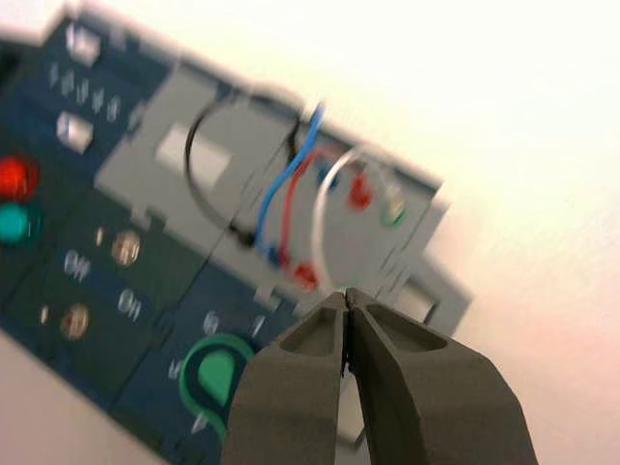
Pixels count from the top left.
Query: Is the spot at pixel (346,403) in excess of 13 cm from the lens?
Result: Yes
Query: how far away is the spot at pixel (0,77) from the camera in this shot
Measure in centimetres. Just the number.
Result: 30.8
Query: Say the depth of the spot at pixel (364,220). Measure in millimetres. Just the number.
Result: 248
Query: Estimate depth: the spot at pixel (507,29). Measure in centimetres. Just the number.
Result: 34.1
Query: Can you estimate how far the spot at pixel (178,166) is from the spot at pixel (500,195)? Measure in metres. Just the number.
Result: 0.239
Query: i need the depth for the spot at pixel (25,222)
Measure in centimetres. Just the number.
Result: 26.9
